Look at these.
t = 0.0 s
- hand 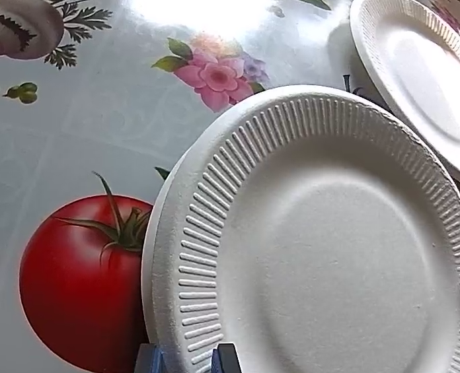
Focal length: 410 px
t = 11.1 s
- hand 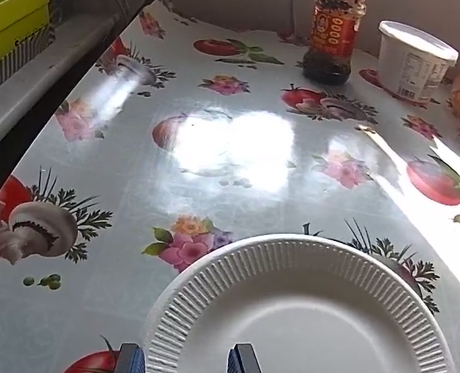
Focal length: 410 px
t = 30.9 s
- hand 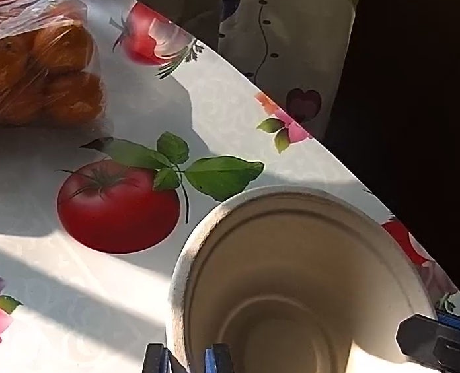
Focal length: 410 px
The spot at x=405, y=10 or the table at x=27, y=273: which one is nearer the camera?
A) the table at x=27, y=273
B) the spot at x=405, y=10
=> A)
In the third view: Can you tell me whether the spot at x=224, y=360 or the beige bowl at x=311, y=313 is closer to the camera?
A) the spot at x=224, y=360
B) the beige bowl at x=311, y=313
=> A)
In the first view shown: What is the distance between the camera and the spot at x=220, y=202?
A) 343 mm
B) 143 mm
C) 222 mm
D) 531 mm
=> B)
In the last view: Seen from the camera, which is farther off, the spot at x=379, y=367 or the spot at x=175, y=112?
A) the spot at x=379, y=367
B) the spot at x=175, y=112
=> B)
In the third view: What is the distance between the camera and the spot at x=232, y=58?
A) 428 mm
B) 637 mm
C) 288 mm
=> A)
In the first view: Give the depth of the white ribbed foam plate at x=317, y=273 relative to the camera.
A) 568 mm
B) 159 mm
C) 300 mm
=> B)
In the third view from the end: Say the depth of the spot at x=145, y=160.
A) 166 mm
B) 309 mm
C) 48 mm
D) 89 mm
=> A)
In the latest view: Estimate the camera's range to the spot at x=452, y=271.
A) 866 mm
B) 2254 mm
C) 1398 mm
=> A)
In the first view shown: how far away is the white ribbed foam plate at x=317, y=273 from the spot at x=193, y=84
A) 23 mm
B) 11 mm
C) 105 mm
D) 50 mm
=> C)
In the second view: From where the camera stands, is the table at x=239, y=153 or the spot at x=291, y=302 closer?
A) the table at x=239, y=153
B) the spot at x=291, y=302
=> B)
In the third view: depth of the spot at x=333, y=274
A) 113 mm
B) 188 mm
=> B)
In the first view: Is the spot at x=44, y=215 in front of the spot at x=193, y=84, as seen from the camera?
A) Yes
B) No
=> A)
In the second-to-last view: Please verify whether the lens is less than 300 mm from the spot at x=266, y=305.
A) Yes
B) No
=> A)
